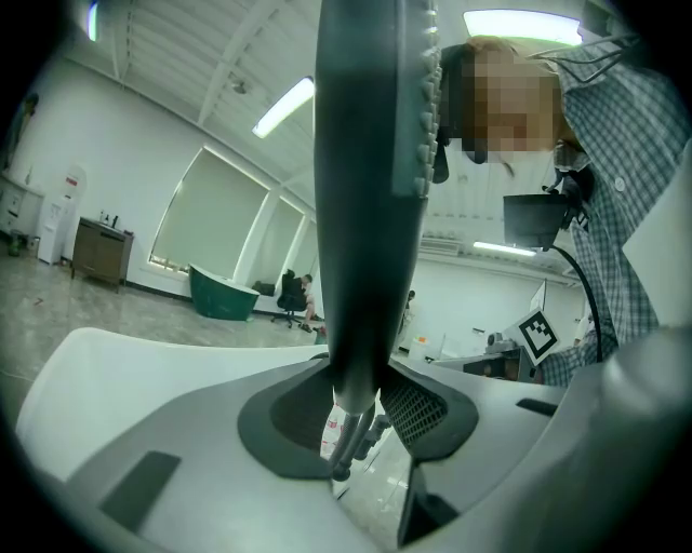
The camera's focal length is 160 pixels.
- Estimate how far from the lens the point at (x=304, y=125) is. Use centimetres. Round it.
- 171 centimetres
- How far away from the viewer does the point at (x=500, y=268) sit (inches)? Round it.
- 105 inches
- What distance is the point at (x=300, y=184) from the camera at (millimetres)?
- 3128 millimetres
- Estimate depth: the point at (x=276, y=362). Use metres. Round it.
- 0.82 metres
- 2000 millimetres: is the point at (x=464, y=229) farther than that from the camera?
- yes
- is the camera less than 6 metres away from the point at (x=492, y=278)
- yes
